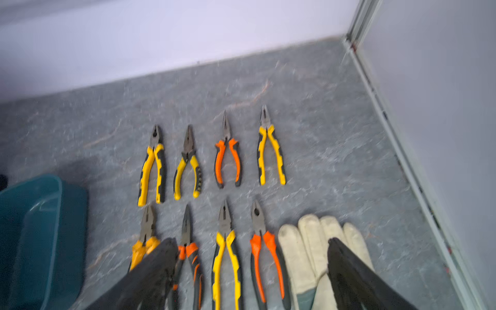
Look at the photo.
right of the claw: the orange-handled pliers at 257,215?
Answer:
yes
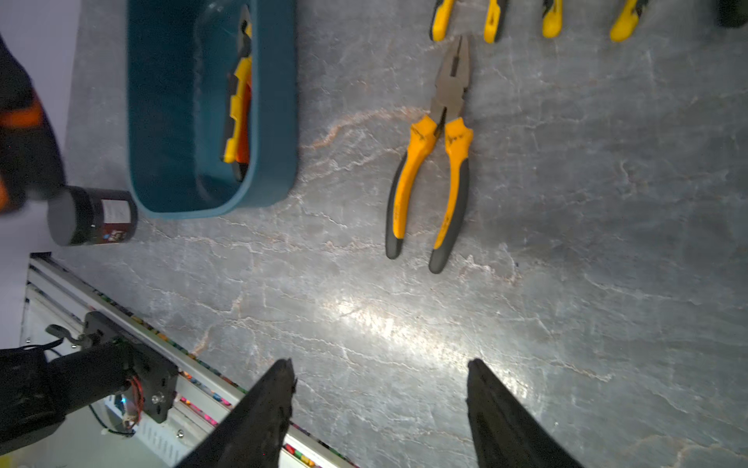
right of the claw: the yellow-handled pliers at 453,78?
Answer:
yes
